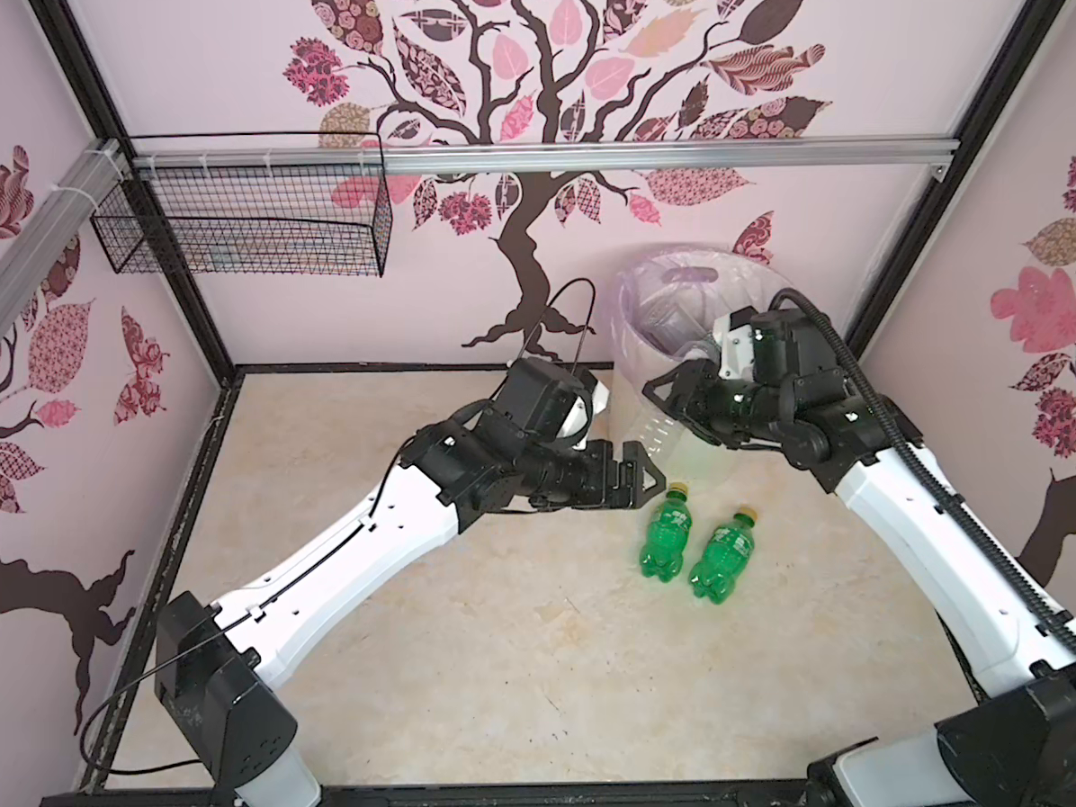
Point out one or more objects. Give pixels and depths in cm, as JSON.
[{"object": "black wire mesh basket", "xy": [300, 193], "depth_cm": 95.0}]
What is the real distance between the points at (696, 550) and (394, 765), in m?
0.515
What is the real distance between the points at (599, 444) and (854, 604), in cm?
56.2
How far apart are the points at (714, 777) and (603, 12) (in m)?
0.958
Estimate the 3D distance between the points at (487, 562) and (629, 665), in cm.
24.8
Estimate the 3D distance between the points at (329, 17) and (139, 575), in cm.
82.3
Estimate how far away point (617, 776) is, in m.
0.794
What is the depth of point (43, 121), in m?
0.807
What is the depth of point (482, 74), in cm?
87.5
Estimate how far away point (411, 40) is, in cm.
84.1
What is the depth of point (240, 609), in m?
0.441
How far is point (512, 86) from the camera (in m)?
0.888
